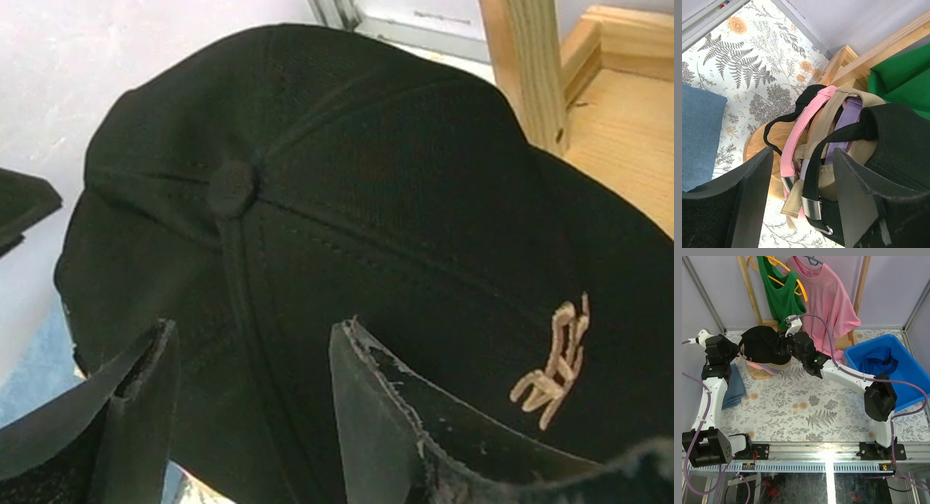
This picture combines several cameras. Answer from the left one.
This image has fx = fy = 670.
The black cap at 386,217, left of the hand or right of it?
Right.

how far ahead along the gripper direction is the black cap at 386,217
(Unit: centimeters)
3.8 cm.

